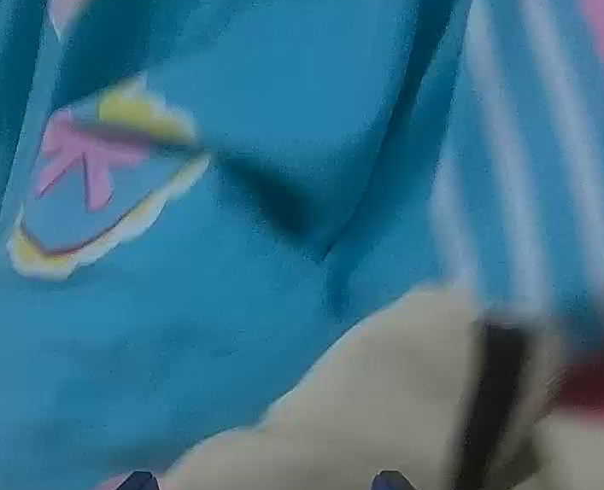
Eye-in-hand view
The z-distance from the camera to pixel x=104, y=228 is 0.251 metres.
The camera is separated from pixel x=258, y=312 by 0.232 metres.
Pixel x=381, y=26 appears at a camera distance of 0.234 metres.
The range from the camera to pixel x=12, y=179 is 0.401 metres.
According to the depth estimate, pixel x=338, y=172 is 0.241 metres from the camera.
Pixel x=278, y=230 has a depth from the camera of 0.249 metres.
